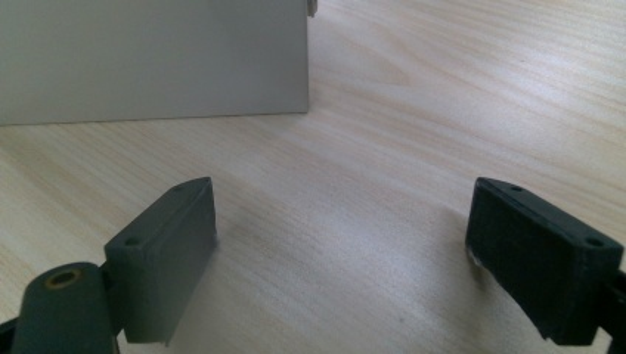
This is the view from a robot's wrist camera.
<question>For this photo, is the point at (492, 155) or the point at (173, 226) closer to the camera?</question>
<answer>point at (173, 226)</answer>
<question>what is the distance from camera to the point at (371, 329) minus the distance to the point at (529, 266)
(in cm) Number only.</question>
<answer>2.5</answer>
<question>Range to the rack panel at (148, 59)? (in cm) Number only.</question>
<answer>11.4</answer>
<question>Checking: how far is the rack panel at (148, 59) from the point at (371, 329)? (in cm) Number only.</question>
<answer>11.7</answer>
